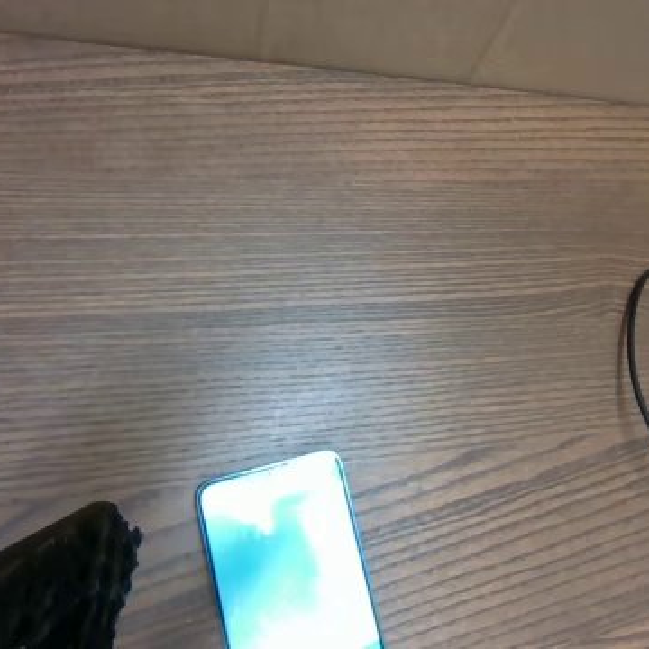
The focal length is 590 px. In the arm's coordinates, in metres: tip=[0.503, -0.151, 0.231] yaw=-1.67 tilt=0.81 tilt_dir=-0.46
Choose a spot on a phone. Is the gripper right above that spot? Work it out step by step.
Phone: pixel (278, 525)
Going straight down, the gripper lands at: (257, 506)
Error right in the picture ~ 0.011 m
Error up in the picture ~ -0.009 m
Picture right, in the arm's axes = (cos(yaw), sin(yaw)) = (cos(-1.67), sin(-1.67)) = (-0.099, -0.995)
Picture up, in the arm's axes = (-sin(yaw), cos(yaw)) = (0.995, -0.099)
Move = error right * picture right + error up * picture up = 0.011 * (-0.099, -0.995) + (-0.009) * (0.995, -0.099) = (-0.010, -0.010) m
Target = tip + move = (0.503, -0.151) + (-0.010, -0.010) = (0.493, -0.161) m
Length of the move = sqrt((-0.010)**2 + (-0.010)**2) = 0.014 m
Lined up (within 0.02 m)? 0.014 < 0.02, so yes
